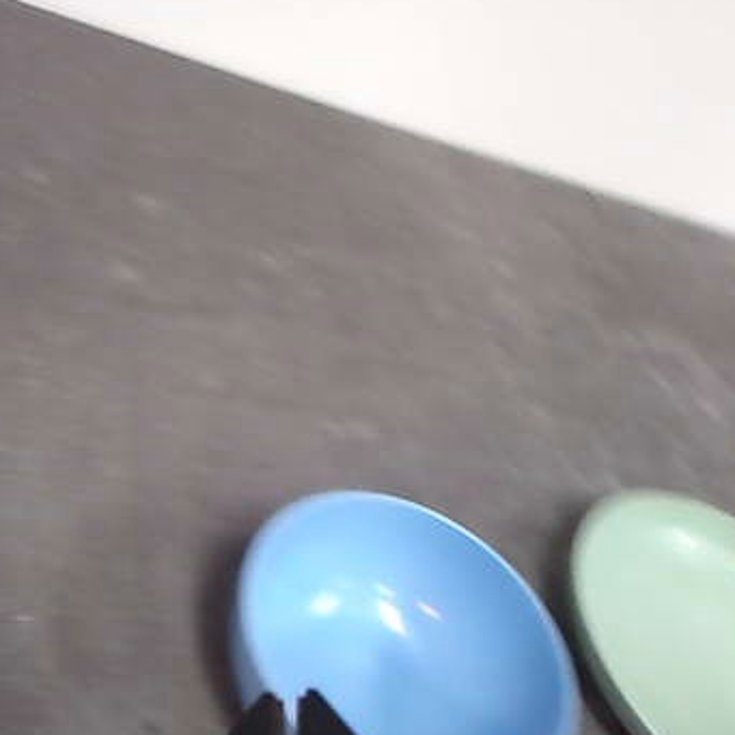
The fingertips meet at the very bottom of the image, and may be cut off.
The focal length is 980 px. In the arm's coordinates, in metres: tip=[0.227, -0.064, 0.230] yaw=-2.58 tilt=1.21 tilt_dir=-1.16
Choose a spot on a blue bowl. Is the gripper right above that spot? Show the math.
Blue bowl: at (417, 639)
Spot straight below the gripper: below the picture
Offset right in the picture: about 0.128 m
Offset up in the picture: about 0.189 m
Picture right, in the arm's axes = (cos(yaw), sin(yaw)) = (cos(-2.58), sin(-2.58)) = (-0.846, -0.533)
Picture up, in the arm's axes = (-sin(yaw), cos(yaw)) = (0.533, -0.846)
Move = offset right * picture right + offset up * picture up = 0.128 * (-0.846, -0.533) + 0.189 * (0.533, -0.846) = (-0.008, -0.228) m
Target = tip + move = (0.227, -0.064) + (-0.008, -0.228) = (0.219, -0.292) m
Distance to move = sqrt((-0.008)^2 + (-0.228)^2) = 0.228 m
Lined up (within 0.02 m)? 0.228 >= 0.02, so no
